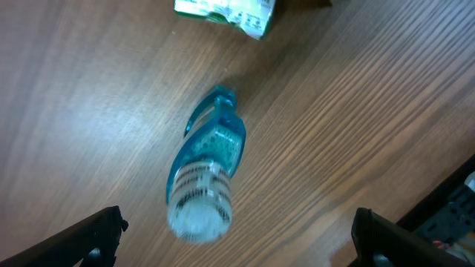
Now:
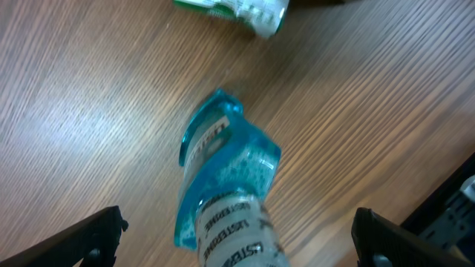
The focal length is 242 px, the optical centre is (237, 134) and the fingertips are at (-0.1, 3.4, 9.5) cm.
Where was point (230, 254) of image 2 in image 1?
[185, 193]
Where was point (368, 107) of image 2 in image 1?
[361, 100]
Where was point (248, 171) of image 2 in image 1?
[216, 145]
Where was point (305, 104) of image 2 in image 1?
[298, 98]
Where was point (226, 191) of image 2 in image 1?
[197, 158]
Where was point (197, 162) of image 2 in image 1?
[185, 141]
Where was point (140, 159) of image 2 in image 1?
[153, 145]
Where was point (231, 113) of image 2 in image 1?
[219, 104]
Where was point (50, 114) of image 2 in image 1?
[83, 106]
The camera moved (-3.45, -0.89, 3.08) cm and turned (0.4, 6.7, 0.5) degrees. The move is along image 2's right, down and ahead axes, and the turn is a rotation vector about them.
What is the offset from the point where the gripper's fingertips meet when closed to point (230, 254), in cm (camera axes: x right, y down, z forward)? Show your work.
Match in image 1: (185, 193)
Lens distortion: small
Corrected for the turn = (185, 193) rotated by (-0.4, -6.7, -0.5) degrees = (155, 197)
Shift in x = 155 - 230 = -75 px
Pixels from centre = 155 - 237 = -82 px
Depth = (focal length · move right - pixels from centre · move ahead) / shift = (242 · (-3.45) - (-82) · 3.08) / (-75) = (-834.9 - (-252.56)) / (-75) = -582.34 / (-75) = 7.8 cm
Right of the camera = (x - centre x) · depth / focal length = (230 - 237) · 7.8 / 242 = -0.2 cm
Down from the camera = (y - centre y) · depth / focal length = (254 - 134) · 7.8 / 242 = 3.9 cm
From the fingertips = (right, down, depth) - fingertips = (-0.2, 3.9, 7.8) - (-0.1, 3.4, 9.5) = (-0.1, 0.5, -1.7) cm
Would the fingertips close on that exact spot? yes
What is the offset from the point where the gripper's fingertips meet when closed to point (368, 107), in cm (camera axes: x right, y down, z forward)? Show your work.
Match in image 1: (361, 100)
Lens distortion: small
Corrected for the turn = (361, 100) rotated by (-0.4, -6.7, -0.5) degrees = (327, 102)
Shift in x = 327 - 368 = -41 px
Pixels from centre = 327 - 237 = 90 px
Depth = (focal length · move right - pixels from centre · move ahead) / shift = (242 · (-3.45) - 90 · 3.08) / (-41) = (-834.9 - 277.2) / (-41) = -1112.1 / (-41) = 27.1 cm
Right of the camera ≈ 14.8 cm
Down from the camera ≈ -3.1 cm
From the fingertips = (right, down, depth) - fingertips = (14.8, -3.1, 27.1) - (-0.1, 3.4, 9.5) = (14.9, -6.5, 17.6) cm
Would the fingertips close on that exact spot? no
